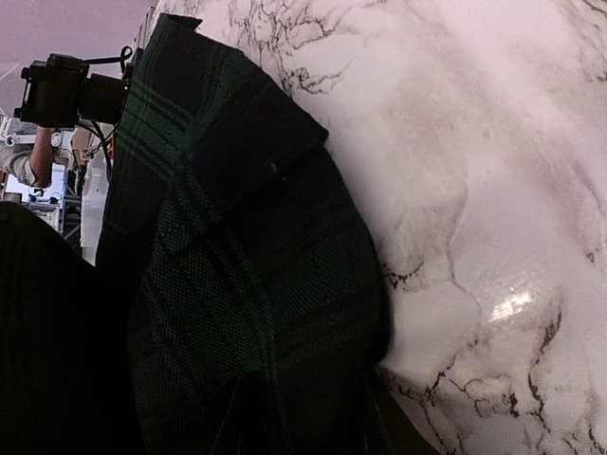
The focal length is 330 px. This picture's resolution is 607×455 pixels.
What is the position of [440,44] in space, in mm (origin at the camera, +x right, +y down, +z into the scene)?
(45, -57, 85)

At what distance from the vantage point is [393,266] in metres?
0.094

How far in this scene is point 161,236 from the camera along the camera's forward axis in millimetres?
102

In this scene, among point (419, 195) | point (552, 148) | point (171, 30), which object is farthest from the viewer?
point (171, 30)

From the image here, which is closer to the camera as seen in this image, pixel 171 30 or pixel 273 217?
pixel 273 217

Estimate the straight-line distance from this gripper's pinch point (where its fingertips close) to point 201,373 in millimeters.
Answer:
31

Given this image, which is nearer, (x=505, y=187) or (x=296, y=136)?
(x=505, y=187)

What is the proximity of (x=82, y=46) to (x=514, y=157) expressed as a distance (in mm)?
688

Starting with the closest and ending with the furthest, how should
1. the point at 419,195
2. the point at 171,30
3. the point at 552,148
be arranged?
the point at 552,148 < the point at 419,195 < the point at 171,30

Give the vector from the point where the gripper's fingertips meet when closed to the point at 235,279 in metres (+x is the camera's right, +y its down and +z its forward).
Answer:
(-0.020, -0.035, 0.005)

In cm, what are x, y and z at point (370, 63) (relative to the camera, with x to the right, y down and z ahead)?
(2.7, -5.7, 10.5)

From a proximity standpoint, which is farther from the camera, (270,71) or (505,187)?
(270,71)

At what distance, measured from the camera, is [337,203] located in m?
0.101

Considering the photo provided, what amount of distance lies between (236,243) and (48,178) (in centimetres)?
131.2

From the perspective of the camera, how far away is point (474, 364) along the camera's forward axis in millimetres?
72

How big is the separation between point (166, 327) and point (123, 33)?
2.010ft

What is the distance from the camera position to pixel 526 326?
0.063m

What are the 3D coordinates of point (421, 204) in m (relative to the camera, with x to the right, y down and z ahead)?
(0.036, -0.006, 0.089)

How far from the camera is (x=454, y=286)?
8.0cm

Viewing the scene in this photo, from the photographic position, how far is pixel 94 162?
62.6cm

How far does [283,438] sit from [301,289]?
46 mm

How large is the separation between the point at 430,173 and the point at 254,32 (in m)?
0.138

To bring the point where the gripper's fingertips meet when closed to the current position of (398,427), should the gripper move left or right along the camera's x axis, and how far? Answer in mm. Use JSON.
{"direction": "right", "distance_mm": 23}

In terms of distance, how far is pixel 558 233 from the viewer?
2.37 inches

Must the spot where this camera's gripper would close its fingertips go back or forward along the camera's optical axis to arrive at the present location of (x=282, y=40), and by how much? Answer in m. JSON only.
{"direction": "forward", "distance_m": 0.051}

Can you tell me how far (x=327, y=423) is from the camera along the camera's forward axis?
0.260 ft

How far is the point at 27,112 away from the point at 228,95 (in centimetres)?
33.3
